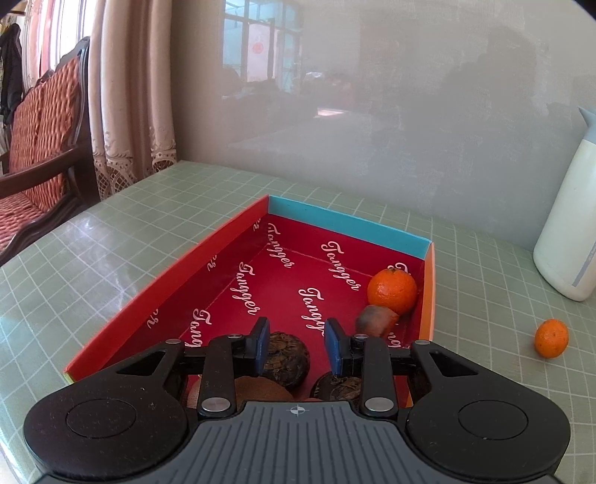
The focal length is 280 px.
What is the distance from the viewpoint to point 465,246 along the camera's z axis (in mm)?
336

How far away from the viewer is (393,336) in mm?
211

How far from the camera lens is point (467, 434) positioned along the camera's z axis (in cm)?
4.3

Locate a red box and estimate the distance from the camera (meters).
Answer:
(238,238), 0.246 meters

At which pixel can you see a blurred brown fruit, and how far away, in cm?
[376,320], 19.4 cm

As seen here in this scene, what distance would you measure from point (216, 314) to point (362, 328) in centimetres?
11.7

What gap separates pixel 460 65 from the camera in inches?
11.23

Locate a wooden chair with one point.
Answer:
(40, 156)

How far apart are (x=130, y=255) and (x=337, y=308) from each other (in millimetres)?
230

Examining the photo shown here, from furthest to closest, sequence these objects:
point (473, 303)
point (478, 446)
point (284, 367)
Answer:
point (473, 303) → point (284, 367) → point (478, 446)

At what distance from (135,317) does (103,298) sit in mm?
108

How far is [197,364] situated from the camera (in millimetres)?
90

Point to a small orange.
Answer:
[551, 337]

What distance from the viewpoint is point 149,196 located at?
15.59 inches

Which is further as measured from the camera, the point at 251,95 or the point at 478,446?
the point at 251,95

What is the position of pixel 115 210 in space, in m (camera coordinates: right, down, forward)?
(-0.276, -0.072, 0.354)

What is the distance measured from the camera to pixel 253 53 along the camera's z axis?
1.340ft

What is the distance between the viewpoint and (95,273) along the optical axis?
9.61 inches

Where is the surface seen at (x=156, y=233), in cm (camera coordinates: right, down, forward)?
(-17.4, -3.0, 31.2)

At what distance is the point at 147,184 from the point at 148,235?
0.609ft

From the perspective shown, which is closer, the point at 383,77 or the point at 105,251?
the point at 105,251
